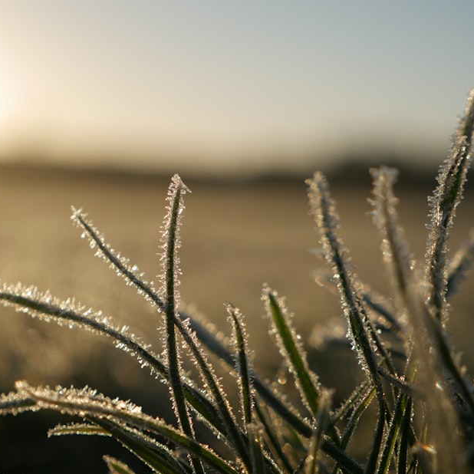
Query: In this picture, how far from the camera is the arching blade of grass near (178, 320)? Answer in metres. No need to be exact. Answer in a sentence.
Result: The distance between the lens and the arching blade of grass near (178, 320) is 0.16 m.
